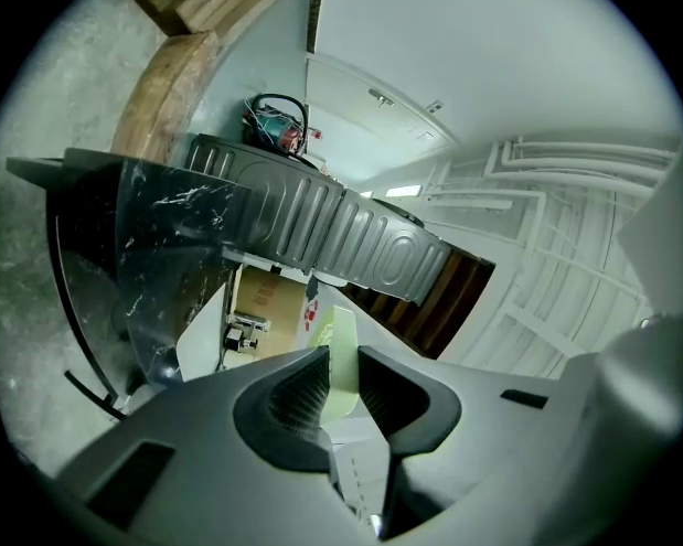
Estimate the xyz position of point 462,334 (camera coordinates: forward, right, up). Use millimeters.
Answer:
(1372, 1185, -613)

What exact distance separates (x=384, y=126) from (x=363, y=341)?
10.026 ft

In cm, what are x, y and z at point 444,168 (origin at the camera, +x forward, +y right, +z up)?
(211.0, 162.3, 164.6)

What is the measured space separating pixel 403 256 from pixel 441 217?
163.3 cm

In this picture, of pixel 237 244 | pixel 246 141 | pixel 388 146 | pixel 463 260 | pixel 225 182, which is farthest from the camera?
pixel 388 146

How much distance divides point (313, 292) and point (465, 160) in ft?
8.96

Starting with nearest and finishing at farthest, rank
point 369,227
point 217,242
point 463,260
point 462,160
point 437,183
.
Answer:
point 217,242 → point 369,227 → point 463,260 → point 462,160 → point 437,183

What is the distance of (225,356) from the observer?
2.119 ft

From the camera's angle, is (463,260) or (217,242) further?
(463,260)

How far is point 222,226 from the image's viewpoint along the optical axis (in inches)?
12.35

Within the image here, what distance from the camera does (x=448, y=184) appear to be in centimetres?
199.9

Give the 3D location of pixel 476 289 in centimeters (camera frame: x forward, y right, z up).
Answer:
(153.2, 147.1, -19.0)

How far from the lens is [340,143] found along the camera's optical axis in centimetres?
299.0

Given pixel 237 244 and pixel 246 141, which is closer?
pixel 237 244

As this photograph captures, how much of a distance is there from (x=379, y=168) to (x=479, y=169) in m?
2.44

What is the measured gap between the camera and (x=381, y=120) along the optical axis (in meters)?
1.86

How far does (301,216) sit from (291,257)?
226 mm

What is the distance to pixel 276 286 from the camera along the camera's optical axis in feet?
3.43

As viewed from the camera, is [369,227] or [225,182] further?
[369,227]

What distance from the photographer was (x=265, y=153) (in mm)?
660

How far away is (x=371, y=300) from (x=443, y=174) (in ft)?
7.33

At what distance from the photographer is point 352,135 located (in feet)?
8.26

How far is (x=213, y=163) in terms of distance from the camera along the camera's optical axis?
61.5 centimetres
